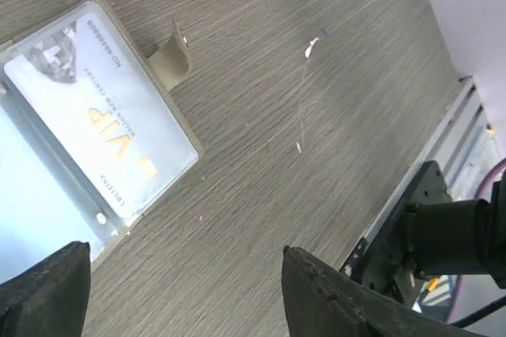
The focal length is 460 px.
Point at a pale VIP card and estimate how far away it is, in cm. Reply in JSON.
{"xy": [76, 74], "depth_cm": 20.9}
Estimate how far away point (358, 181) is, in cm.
37.7
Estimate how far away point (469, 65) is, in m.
0.582
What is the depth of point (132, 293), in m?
0.228
